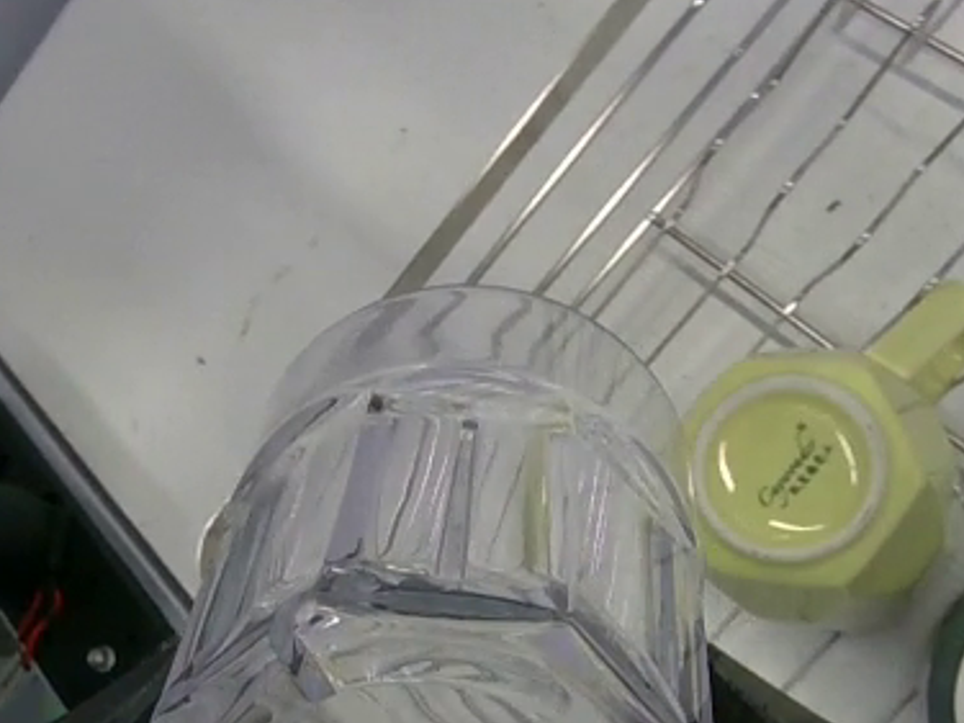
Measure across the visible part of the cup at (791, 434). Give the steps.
True size ~ 6.9 cm
Edge pixels: (692, 413), (956, 470)
Size in pixels = sqrt((956 - 692)**2 + (470 - 413)**2) = 270 px
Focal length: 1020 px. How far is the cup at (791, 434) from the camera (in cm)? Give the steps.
Depth = focal length * true size / size in pixels = 1020 * 6.9 / 270 = 26.1 cm
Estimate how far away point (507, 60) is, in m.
0.472
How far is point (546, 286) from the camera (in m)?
0.446
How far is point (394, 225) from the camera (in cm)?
48.7
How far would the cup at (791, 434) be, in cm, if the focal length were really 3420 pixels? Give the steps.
Depth = focal length * true size / size in pixels = 3420 * 6.9 / 270 = 87.4 cm
